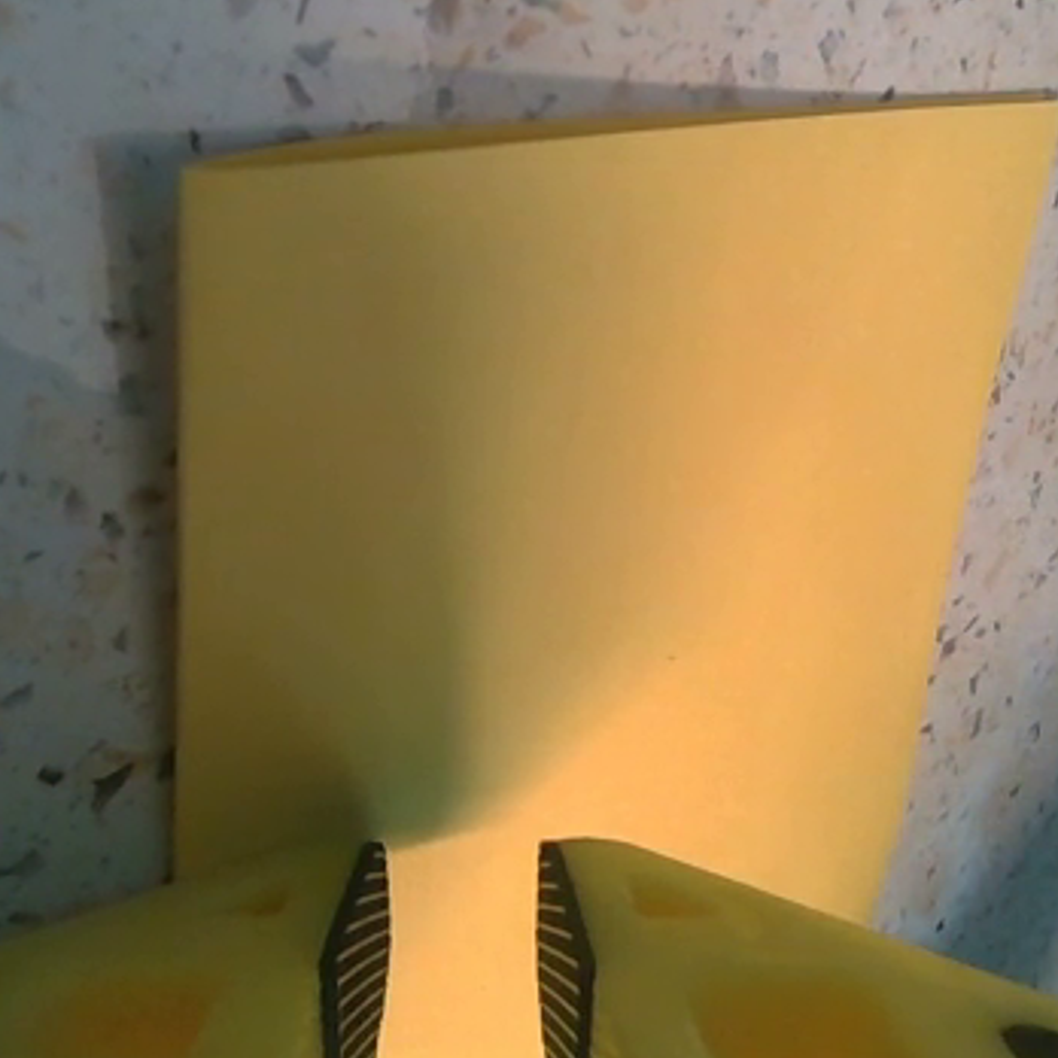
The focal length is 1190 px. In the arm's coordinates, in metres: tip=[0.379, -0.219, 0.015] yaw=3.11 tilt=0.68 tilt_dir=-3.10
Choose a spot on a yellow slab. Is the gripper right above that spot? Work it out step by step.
Yellow slab: pixel (579, 427)
Going straight down, the gripper lands at: (435, 872)
Gap right in the picture ≈ 0.013 m
Gap up in the picture ≈ 0.035 m
Picture right, in the arm's axes = (cos(yaw), sin(yaw)) = (cos(3.11), sin(3.11)) = (-1.000, 0.032)
Picture up, in the arm's axes = (-sin(yaw), cos(yaw)) = (-0.032, -1.000)
Move = gap right · picture right + gap up · picture up = 0.013 · (-1.000, 0.032) + 0.035 · (-0.032, -1.000) = (-0.014, -0.035) m
Target = tip + move = (0.379, -0.219) + (-0.014, -0.035) = (0.365, -0.254) m
Length of the move = √((-0.014)² + (-0.035)²) = 0.038 m
Lined up (within 0.02 m)? 0.038 ≥ 0.02, so no
